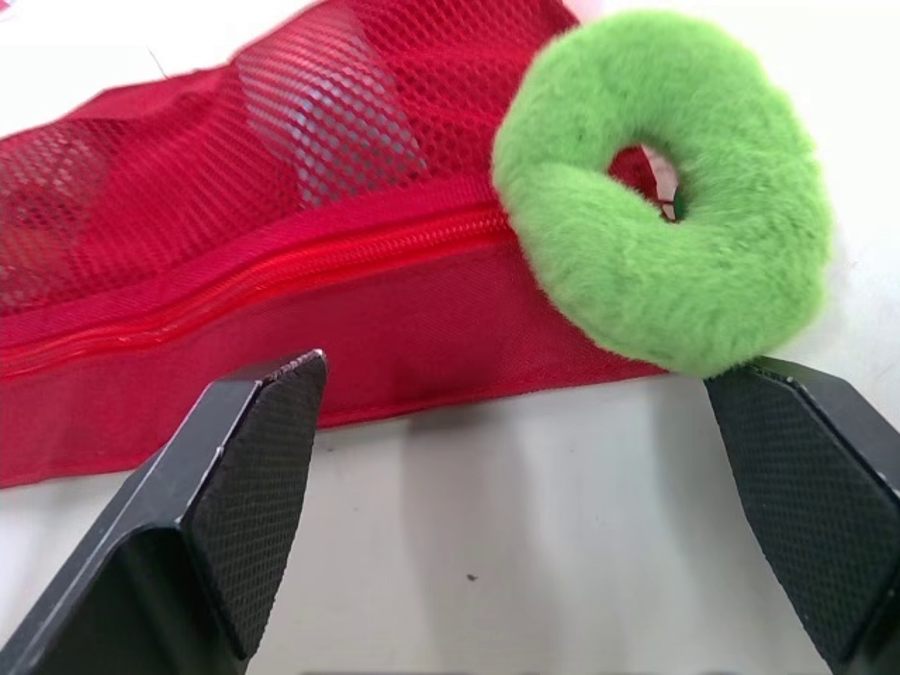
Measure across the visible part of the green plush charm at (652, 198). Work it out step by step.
Actual size: about 4.8 cm
Opposite edges: (527, 257), (803, 129)
Size in pixels = sqrt((803 - 527)^2 + (257 - 129)^2) = 304 px
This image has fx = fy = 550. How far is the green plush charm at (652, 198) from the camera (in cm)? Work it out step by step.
Depth = focal length * actual size / size in pixels = 550 * 4.8 / 304 = 8.7 cm
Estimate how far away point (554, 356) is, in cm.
10.8
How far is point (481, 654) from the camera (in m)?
0.096
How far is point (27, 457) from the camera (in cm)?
14.5
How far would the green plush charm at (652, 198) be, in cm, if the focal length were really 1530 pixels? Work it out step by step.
Depth = focal length * actual size / size in pixels = 1530 * 4.8 / 304 = 24.2 cm
